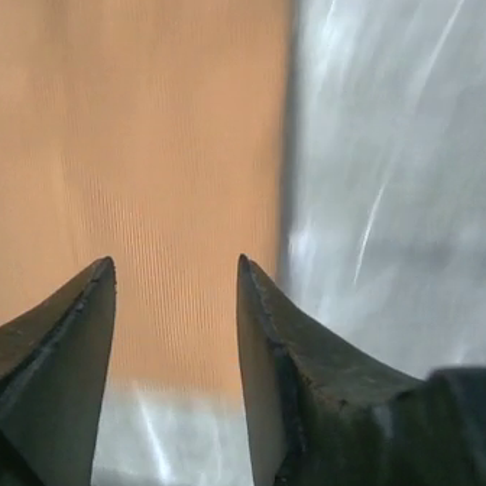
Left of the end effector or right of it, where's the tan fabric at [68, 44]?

Left.

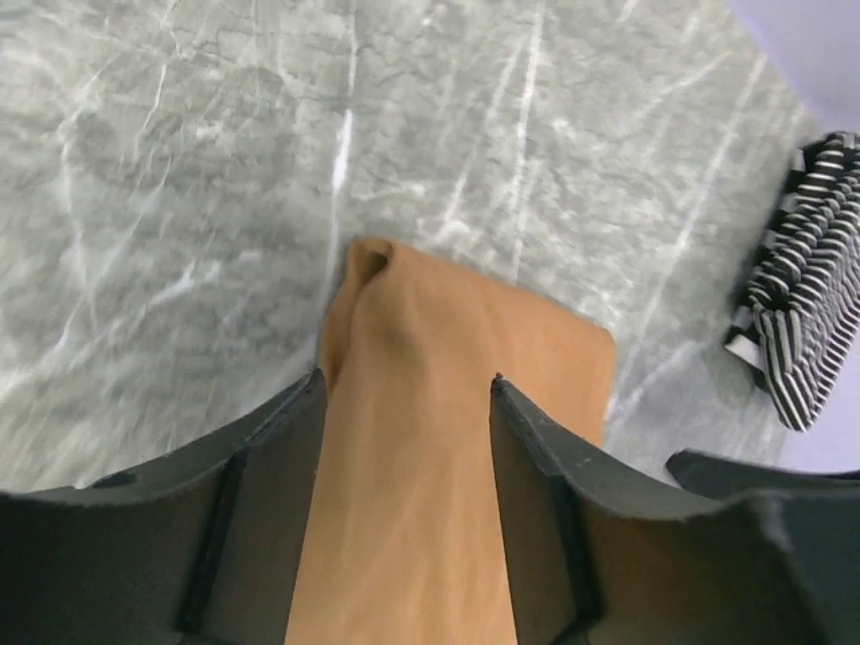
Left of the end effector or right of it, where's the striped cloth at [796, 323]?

Right.

